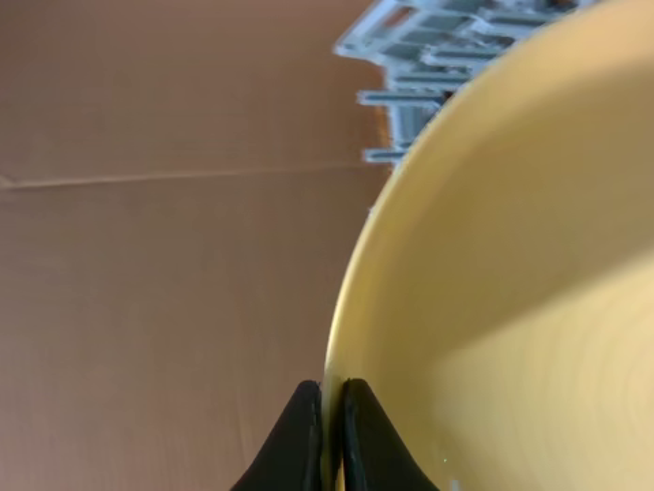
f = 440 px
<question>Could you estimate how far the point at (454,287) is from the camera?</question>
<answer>11.0 cm.</answer>
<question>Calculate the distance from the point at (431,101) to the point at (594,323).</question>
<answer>32.7 cm.</answer>
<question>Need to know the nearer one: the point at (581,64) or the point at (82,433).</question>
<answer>The point at (581,64).</answer>
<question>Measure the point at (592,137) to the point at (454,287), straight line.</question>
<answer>5.1 cm.</answer>
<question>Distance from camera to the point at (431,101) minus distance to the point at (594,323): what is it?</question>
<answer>28.8 cm.</answer>
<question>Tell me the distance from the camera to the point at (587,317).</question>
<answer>11.6 cm.</answer>
